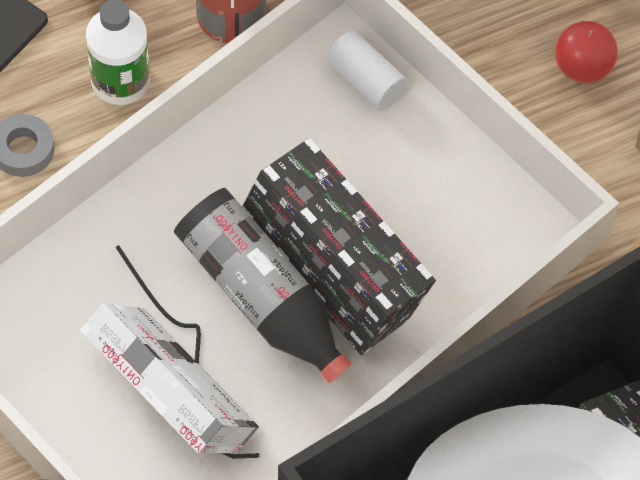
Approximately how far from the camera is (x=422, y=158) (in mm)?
2530

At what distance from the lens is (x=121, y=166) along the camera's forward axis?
2502mm

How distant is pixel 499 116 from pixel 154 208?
1.201 ft

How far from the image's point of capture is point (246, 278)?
2.332 m

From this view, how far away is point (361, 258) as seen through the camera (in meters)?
2.328

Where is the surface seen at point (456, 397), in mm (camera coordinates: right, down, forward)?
(126, 145, 2244)

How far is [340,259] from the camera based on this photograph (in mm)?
2321

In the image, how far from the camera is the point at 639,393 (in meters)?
2.266

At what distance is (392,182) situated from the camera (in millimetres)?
2516

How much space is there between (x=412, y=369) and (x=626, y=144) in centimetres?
38.5

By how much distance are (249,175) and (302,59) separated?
5.98 inches

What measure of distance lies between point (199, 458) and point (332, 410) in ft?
0.459

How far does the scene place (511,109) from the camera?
2.477m

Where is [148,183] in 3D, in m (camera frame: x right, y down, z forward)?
(-0.177, -0.058, 2.508)

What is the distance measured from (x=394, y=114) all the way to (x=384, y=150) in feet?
0.148

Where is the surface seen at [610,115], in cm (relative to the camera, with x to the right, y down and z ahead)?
(30.6, -13.1, 256.4)

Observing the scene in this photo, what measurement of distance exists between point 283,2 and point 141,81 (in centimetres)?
16.9

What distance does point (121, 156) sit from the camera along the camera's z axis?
2486 mm
